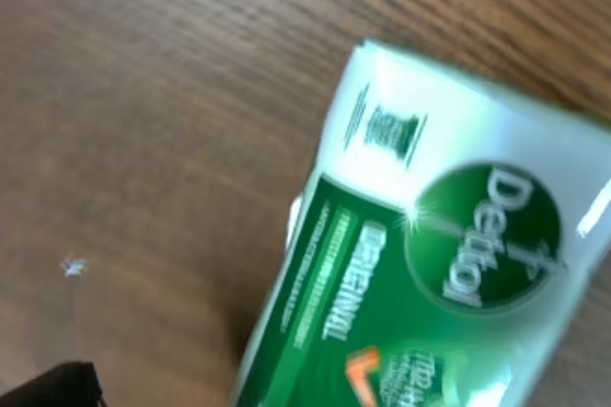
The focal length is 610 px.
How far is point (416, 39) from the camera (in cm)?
13.0
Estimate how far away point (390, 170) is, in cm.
10.7
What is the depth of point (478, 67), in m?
0.131
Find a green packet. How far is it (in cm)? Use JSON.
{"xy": [472, 190], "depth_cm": 10.8}
